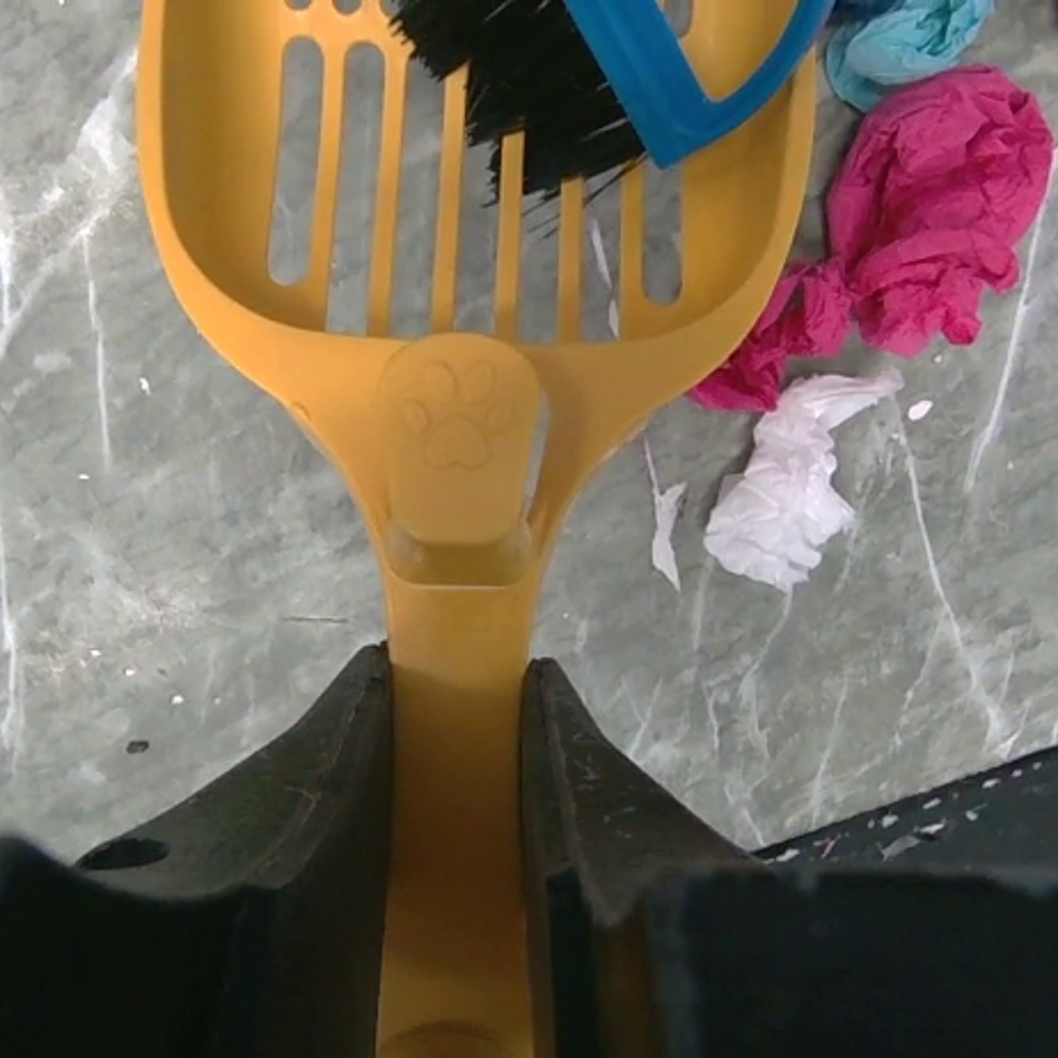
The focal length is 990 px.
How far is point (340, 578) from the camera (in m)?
0.281
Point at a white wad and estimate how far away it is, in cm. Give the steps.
Position in the image: (784, 495)
Edges: (753, 579), (844, 376)
Apparent span = √((844 − 753)² + (579 − 376)²) = 222 px
Physical span ≈ 6.2 cm
Distance = focal length × physical span ÷ apparent span = 990 × 6.2 ÷ 222 = 27.6 cm
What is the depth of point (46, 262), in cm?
24.2
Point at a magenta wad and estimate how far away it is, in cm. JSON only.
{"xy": [935, 207], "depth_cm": 25.0}
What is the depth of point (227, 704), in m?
0.287
